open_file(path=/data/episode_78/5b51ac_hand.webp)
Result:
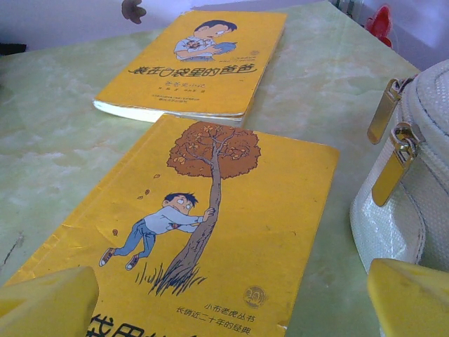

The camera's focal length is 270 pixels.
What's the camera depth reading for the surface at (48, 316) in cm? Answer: 7.1 cm
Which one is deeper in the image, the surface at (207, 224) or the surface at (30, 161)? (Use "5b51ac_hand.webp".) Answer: the surface at (30, 161)
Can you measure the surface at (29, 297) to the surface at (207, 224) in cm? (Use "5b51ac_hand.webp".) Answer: 9.4 cm
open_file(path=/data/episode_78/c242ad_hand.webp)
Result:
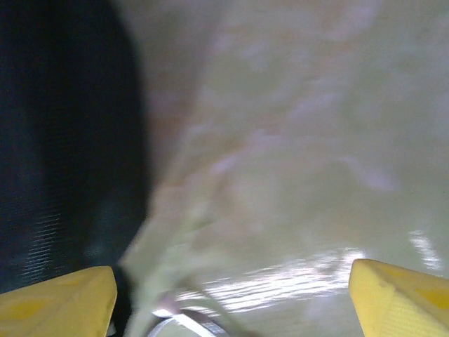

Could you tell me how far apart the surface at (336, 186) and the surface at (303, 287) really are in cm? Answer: 5.6 cm
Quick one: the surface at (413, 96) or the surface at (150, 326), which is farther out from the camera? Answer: the surface at (150, 326)
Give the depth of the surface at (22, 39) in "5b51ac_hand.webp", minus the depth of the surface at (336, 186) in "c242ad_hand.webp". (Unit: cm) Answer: 23.2 cm
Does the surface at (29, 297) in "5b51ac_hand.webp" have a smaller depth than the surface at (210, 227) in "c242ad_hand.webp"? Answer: yes
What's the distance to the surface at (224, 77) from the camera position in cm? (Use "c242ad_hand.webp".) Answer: 14.0 cm
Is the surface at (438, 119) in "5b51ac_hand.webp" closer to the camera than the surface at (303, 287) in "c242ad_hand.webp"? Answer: yes
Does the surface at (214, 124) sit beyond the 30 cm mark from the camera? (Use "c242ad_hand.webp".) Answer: no
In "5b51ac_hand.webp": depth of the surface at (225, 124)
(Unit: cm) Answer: 22.4 cm
